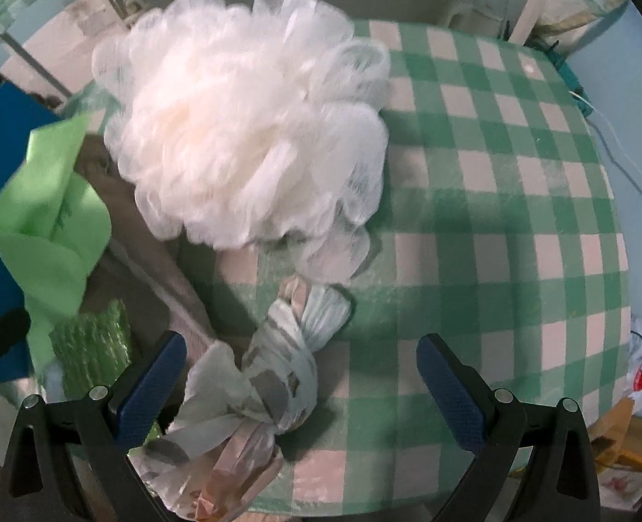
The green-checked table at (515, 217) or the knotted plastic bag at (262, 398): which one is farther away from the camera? the green-checked table
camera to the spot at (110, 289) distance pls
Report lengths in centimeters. ~15.5 centimeters
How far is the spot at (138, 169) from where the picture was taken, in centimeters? ~12.5 centimeters
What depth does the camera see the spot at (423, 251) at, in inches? ~7.6 inches
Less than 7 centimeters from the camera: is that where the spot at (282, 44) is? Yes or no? no
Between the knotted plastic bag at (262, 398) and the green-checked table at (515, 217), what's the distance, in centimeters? ~22.9 centimeters
